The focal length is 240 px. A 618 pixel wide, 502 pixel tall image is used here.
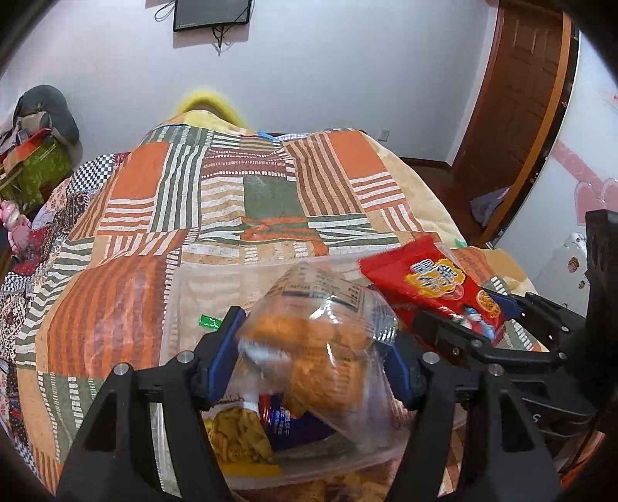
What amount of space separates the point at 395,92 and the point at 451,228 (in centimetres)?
143.8

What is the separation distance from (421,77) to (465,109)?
0.656 meters

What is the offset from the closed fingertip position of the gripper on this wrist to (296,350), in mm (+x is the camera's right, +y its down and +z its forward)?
(-5, 3, -48)

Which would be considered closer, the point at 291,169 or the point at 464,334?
the point at 464,334

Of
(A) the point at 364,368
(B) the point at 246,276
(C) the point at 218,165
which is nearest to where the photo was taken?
(A) the point at 364,368

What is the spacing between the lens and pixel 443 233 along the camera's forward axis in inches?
16.68

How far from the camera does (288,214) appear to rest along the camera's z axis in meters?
0.424

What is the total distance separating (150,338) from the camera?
0.186 meters

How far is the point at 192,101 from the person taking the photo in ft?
3.402

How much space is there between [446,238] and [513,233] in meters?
1.007

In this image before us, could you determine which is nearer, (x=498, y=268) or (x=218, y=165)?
(x=498, y=268)

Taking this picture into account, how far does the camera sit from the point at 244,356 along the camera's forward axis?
0.089 m

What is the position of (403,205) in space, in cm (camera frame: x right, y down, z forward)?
(19.6, -9.3, 46.5)

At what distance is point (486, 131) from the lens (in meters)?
1.418

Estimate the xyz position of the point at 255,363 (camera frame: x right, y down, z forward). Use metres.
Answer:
(-0.022, 0.046, 0.086)

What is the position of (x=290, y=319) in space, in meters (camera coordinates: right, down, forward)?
(-0.007, 0.026, 0.086)

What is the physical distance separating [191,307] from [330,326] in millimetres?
202

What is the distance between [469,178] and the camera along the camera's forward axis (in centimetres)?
173.6

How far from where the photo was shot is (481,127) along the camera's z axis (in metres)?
1.451

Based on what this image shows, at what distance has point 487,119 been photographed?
1.362m

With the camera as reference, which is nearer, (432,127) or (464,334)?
(464,334)

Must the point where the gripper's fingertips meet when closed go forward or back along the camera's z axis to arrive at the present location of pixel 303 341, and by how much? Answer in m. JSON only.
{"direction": "back", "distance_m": 0.048}

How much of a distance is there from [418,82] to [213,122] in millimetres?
1568

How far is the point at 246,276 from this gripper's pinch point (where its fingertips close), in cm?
16.0

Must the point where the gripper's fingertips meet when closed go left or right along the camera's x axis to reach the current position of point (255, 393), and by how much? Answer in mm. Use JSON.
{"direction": "left", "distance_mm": 29}

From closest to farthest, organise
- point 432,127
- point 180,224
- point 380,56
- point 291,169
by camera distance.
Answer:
point 180,224 < point 291,169 < point 380,56 < point 432,127

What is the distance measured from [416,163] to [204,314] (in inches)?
85.25
